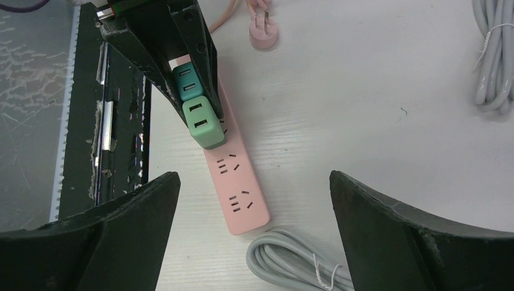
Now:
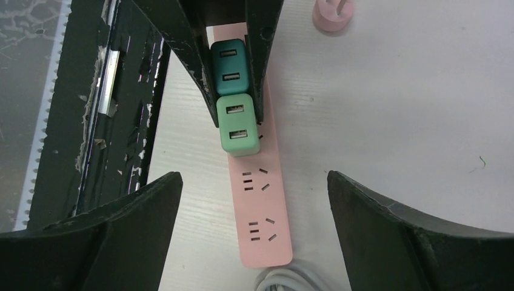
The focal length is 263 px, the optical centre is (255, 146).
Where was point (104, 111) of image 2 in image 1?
[107, 147]
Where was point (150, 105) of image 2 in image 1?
[141, 134]
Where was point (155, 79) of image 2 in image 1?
[142, 114]
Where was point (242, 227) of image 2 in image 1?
[225, 202]
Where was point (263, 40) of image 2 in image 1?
[201, 53]
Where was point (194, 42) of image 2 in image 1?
[155, 65]
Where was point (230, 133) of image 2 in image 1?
[195, 124]
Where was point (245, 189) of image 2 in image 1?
[221, 172]
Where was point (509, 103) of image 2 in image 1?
[409, 64]
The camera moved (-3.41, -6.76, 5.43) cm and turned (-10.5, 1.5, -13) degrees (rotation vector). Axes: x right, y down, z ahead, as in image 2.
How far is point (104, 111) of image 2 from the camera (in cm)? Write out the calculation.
In image 1: (107, 147)
Lens distortion: small
With the camera's turn undone = (107, 147) rotated by (10.5, -1.5, 13) degrees = (103, 62)
Shift in y = 62 - 111 = -49 px
Pixels from centre = 62 - 146 = -84 px
Depth = (focal length * move down - pixels from centre * move ahead) / shift = (263 * (-6.76) - (-84) * 5.43) / (-49) = (-1777.88 - (-456.12)) / (-49) = -1321.76 / (-49) = 27.0 cm
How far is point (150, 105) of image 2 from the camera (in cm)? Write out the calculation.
In image 1: (141, 134)
Lens distortion: small
With the camera's turn undone = (141, 134) rotated by (10.5, -1.5, 13) degrees = (140, 57)
Shift in y = 57 - 105 = -48 px
Pixels from centre = 57 - 146 = -89 px
Depth = (focal length * move down - pixels from centre * move ahead) / shift = (263 * (-6.76) - (-89) * 5.43) / (-48) = (-1777.88 - (-483.27)) / (-48) = -1294.61 / (-48) = 27.0 cm
